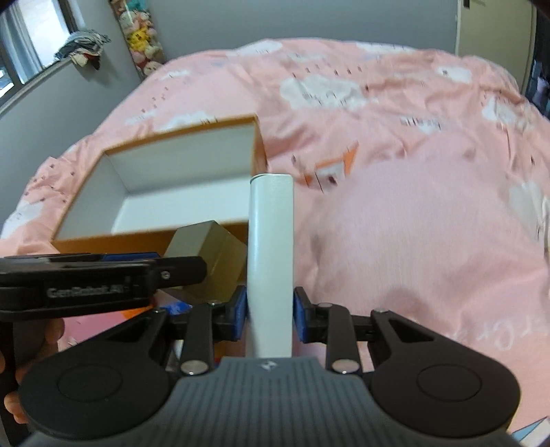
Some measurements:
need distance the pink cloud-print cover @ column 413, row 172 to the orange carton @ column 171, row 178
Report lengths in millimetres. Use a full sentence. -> A straight line from the pink cloud-print cover @ column 413, row 172 to the orange carton @ column 171, row 178 would be 401 mm long.
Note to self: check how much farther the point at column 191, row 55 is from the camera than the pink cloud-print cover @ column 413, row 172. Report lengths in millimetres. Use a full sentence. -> Seen from the camera, the point at column 191, row 55 lies further off than the pink cloud-print cover @ column 413, row 172 by about 779 mm.
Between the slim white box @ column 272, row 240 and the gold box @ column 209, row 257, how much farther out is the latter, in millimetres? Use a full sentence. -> How much farther the gold box @ column 209, row 257 is than the slim white box @ column 272, row 240 from the camera: 49 mm.
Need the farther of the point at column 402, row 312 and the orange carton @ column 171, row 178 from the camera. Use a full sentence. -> Checking the point at column 402, row 312 against the orange carton @ column 171, row 178, the farther from the camera turns out to be the orange carton @ column 171, row 178.
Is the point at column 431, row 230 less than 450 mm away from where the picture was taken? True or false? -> True
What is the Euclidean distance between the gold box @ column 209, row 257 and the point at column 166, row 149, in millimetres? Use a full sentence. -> The point at column 166, row 149 lies at a distance from the gold box @ column 209, row 257 of about 299 mm.
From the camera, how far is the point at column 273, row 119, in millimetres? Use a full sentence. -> The distance between the lens and the point at column 273, row 119 is 458 mm.
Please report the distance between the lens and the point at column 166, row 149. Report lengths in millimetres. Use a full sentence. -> From the viewpoint of this photo, the point at column 166, row 149 is 399 mm away.
